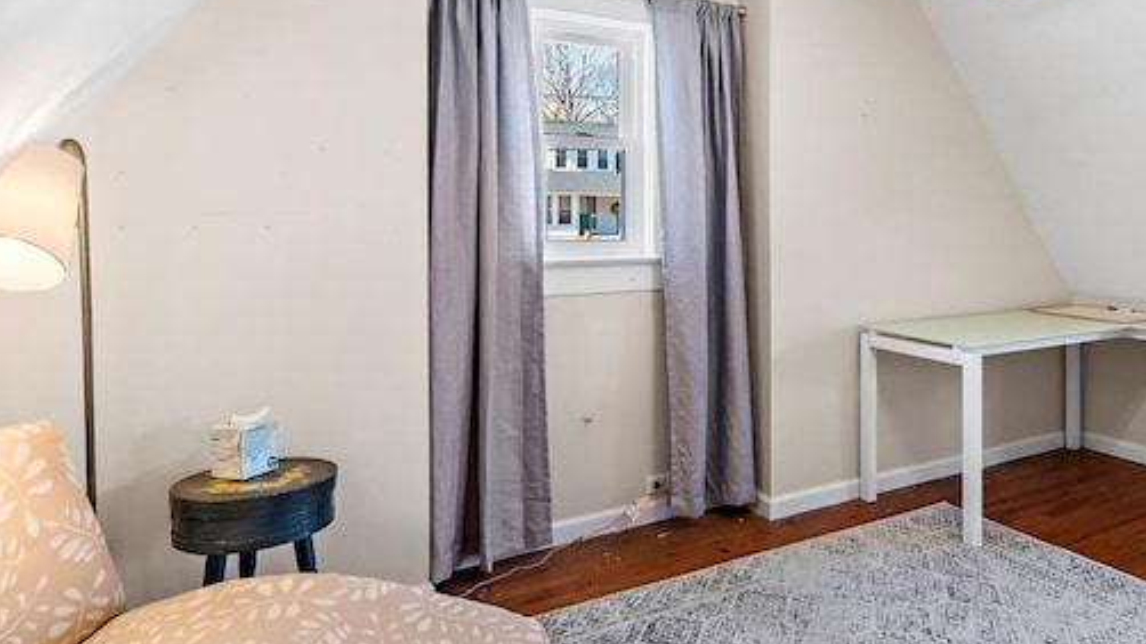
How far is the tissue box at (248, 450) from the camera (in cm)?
190.3
